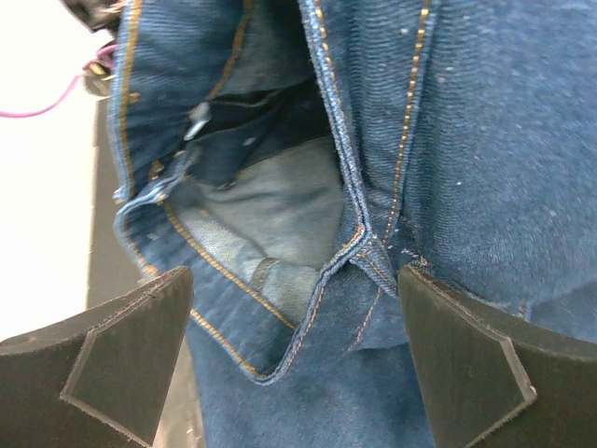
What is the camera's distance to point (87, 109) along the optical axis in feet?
1.39

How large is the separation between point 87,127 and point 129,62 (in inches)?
13.79

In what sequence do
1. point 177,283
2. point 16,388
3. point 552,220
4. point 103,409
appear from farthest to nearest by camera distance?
point 177,283
point 552,220
point 103,409
point 16,388

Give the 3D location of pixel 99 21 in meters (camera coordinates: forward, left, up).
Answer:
(0.342, 0.188, 0.195)

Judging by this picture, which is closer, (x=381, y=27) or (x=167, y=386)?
(x=381, y=27)

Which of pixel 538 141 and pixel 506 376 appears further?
pixel 538 141

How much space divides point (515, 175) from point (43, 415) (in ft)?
0.40

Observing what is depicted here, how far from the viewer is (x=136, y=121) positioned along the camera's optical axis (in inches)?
5.43

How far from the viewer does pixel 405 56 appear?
9.1cm

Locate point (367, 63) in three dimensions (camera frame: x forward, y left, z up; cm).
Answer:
(9.6, -1.8, 4.3)

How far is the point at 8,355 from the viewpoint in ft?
0.19

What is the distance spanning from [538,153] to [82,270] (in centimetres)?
37.6

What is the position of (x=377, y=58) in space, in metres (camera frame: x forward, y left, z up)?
(0.094, -0.020, 0.044)

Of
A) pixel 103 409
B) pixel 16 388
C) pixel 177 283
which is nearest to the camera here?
pixel 16 388

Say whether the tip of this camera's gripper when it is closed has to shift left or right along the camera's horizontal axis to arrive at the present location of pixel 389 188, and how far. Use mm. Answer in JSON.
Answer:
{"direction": "right", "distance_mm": 31}

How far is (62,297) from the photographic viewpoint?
34.4cm

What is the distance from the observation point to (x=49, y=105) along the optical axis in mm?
434

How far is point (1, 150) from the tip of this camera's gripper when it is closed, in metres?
0.46

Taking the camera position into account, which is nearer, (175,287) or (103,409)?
(103,409)

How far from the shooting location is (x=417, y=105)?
3.87 inches

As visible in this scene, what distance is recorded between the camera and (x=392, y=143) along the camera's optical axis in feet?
0.35

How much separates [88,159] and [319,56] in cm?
38.5

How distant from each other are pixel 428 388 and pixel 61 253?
1.222ft

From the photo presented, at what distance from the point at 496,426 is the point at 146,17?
14.6cm

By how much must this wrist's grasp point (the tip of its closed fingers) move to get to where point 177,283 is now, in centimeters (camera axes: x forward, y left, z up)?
(-1.8, 4.2, -0.1)

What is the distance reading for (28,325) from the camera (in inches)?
13.42

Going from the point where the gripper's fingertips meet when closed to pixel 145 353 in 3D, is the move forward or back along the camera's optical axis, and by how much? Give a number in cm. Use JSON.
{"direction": "back", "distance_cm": 4.5}
